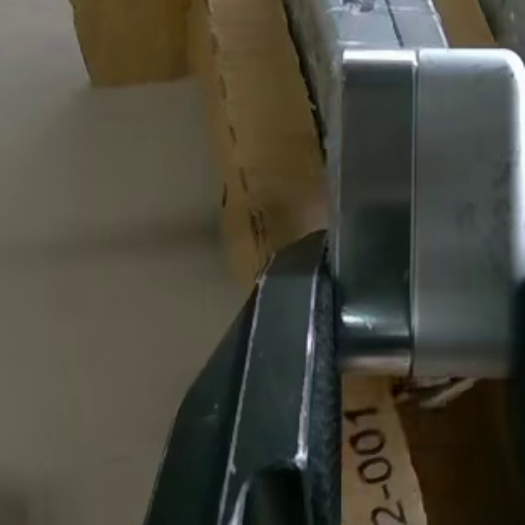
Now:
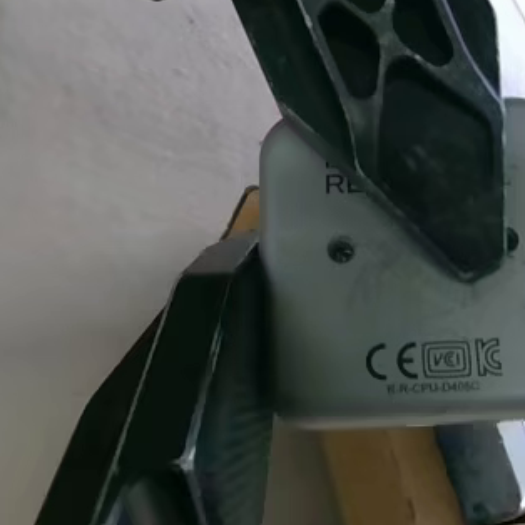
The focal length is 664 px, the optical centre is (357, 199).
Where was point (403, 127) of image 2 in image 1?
moved
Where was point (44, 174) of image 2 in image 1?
out of view
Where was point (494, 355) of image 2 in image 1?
moved
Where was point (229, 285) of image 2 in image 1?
on the gripper
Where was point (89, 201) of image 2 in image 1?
out of view
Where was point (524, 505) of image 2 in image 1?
hidden
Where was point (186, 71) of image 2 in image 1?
out of view
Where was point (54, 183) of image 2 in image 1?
out of view
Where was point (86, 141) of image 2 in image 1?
out of view
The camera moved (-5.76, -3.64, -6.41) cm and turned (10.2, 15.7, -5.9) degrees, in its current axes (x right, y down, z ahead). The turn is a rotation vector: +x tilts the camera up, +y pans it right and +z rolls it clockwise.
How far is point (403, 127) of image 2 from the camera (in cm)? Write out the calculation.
In image 1: it moved, so can't triangulate
Depth ~ 7.4 cm
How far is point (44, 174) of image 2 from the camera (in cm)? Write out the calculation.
In image 1: out of view, so can't triangulate
Depth ~ 20.0 cm
